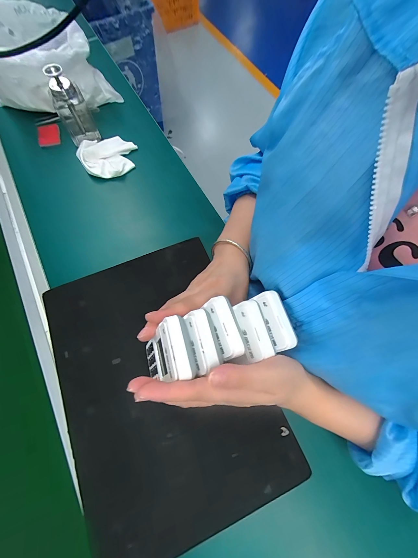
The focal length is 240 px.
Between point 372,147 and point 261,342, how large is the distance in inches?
6.94

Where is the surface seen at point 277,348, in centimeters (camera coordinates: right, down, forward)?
(6.9, 6.9, 23.5)

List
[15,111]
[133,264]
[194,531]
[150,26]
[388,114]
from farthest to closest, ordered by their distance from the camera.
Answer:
1. [150,26]
2. [15,111]
3. [133,264]
4. [194,531]
5. [388,114]

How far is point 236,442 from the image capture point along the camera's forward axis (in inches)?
11.33

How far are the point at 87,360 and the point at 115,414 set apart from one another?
0.079 meters

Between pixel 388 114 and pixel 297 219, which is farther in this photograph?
pixel 297 219

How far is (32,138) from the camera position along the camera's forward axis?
1.503ft

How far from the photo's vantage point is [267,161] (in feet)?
0.845

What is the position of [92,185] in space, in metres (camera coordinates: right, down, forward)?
(-0.217, -0.173, 0.437)

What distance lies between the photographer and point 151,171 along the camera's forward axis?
0.462 m

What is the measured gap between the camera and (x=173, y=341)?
218mm

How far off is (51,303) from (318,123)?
15.16 inches

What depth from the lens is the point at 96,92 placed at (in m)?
0.483

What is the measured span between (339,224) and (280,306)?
0.095m

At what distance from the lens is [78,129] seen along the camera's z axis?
0.447 m

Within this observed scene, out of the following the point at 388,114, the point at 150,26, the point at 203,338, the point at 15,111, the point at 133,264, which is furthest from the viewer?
the point at 150,26

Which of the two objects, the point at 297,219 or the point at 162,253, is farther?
the point at 162,253

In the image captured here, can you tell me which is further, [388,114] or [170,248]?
[170,248]

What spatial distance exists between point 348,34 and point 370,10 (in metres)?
0.030

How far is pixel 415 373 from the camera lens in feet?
0.540

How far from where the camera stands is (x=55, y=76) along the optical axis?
365mm

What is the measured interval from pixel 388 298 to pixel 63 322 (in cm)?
37.3

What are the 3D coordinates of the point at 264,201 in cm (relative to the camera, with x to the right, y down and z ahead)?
(6.1, -8.5, 25.8)
